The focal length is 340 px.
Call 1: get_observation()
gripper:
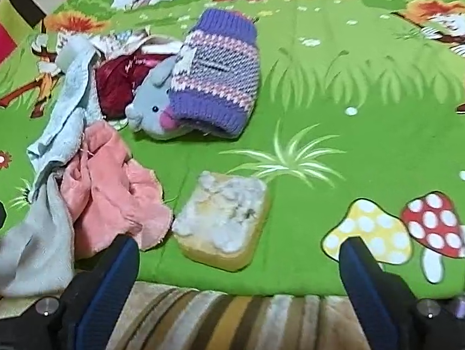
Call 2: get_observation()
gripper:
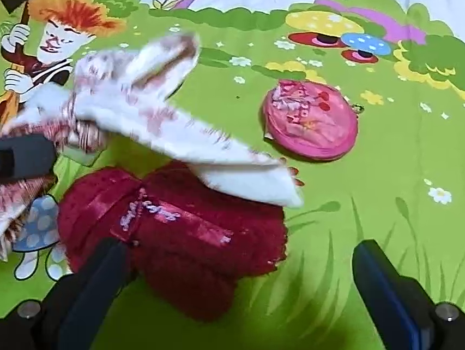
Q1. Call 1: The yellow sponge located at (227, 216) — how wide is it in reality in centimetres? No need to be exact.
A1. approx. 6 cm

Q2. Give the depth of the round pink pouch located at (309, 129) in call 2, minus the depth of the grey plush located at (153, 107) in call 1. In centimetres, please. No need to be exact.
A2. -7 cm

